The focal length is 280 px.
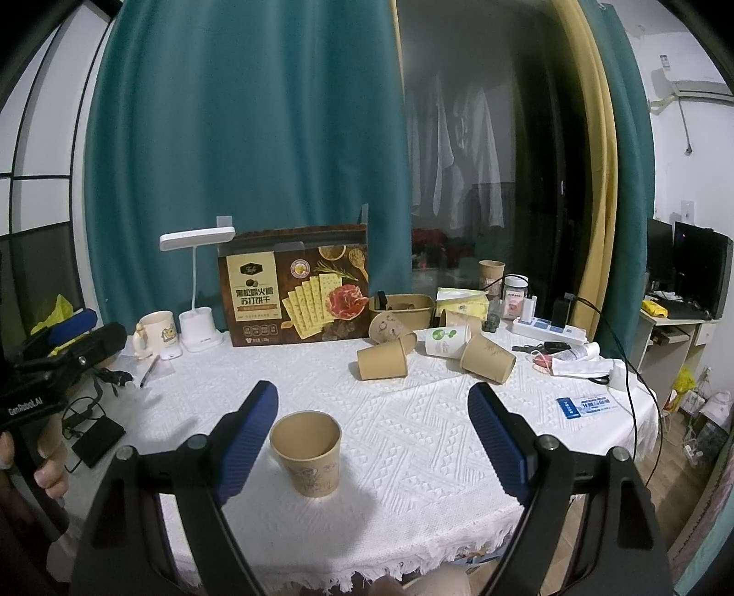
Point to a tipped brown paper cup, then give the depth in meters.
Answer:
(382,360), 0.462 meters

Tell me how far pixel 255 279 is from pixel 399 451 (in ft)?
1.438

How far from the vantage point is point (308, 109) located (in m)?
0.555

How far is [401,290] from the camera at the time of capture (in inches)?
29.23

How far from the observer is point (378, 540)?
0.671ft

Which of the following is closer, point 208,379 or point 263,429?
point 263,429

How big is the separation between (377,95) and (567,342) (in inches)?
27.78

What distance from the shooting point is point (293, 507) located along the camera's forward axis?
0.240m

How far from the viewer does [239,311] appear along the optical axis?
0.575 metres

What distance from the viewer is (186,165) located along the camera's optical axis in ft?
1.696

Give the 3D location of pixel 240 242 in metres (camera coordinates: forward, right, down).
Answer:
(0.530, -0.273, -0.134)

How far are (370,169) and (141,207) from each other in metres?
0.609

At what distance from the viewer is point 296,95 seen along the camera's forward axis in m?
0.528

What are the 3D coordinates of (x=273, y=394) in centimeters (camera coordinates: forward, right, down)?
(10.9, -4.1, 3.7)

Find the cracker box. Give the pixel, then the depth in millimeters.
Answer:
[296,284], 578 millimeters

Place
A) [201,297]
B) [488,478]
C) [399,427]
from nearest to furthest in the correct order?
[488,478] < [399,427] < [201,297]

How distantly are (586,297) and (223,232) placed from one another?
44.14 inches

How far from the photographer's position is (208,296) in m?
0.665

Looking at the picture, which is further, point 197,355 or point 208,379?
point 197,355
